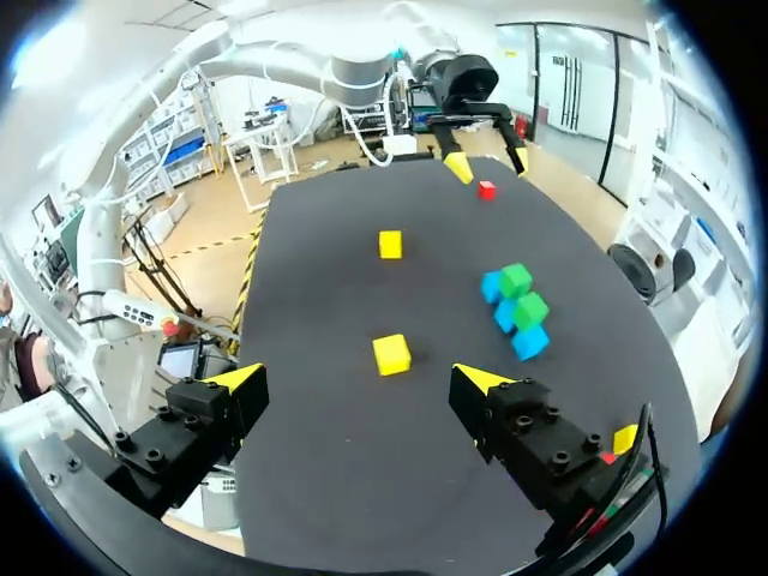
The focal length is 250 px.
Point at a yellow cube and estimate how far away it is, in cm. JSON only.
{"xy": [390, 351], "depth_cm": 24.8}
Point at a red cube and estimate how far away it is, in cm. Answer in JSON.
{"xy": [486, 191], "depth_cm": 47.8}
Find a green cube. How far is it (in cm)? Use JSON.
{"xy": [516, 282], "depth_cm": 25.4}
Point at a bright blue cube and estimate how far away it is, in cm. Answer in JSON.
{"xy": [529, 342], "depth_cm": 23.2}
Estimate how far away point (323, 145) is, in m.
3.368
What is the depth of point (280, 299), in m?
0.353
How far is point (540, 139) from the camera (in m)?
3.140
